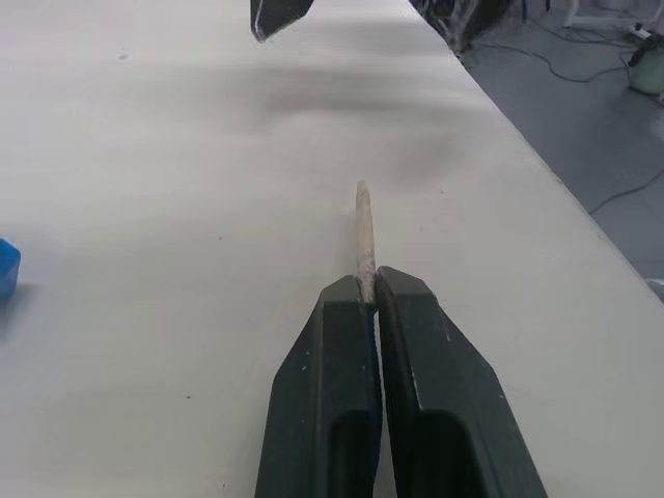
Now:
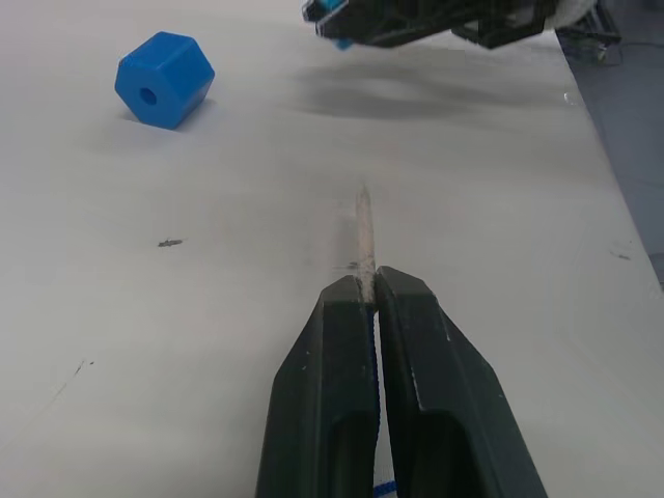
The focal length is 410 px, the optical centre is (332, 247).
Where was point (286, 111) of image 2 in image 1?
[147, 257]
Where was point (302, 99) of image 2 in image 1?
[169, 227]
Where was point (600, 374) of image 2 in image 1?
out of view
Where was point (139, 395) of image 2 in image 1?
out of view
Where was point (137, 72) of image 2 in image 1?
out of view
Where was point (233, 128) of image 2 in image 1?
[55, 317]
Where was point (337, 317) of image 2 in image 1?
on the gripper
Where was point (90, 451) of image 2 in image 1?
out of view
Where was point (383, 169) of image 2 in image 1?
hidden
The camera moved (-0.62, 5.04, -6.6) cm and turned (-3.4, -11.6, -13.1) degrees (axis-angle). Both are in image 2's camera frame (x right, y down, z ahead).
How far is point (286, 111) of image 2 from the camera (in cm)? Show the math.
Same point in image 1: (147, 257)
Lens distortion: small
With the camera's turn undone = (147, 257) rotated by (3.4, 11.6, 13.1) degrees = (244, 202)
Shift in y = 202 − 111 = 91 px
Pixels from centre = 202 − 247 = -45 px
Depth = (focal length × move down − pixels from centre × move ahead) ÷ shift = (410 × 5.04 − (-45) × (-6.6)) ÷ 91 = (2066.4 − 297) ÷ 91 = 1769.4 ÷ 91 = 19.4 cm
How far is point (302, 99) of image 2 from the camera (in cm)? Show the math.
Same point in image 1: (169, 227)
Lens distortion: small
With the camera's turn undone = (169, 227) rotated by (3.4, 11.6, 13.1) degrees = (269, 179)
Shift in y = 179 − 99 = 80 px
Pixels from centre = 179 − 247 = -68 px
Depth = (focal length × move down − pixels from centre × move ahead) ÷ shift = (410 × 5.04 − (-68) × (-6.6)) ÷ 80 = (2066.4 − 448.8) ÷ 80 = 1617.6 ÷ 80 = 20.2 cm
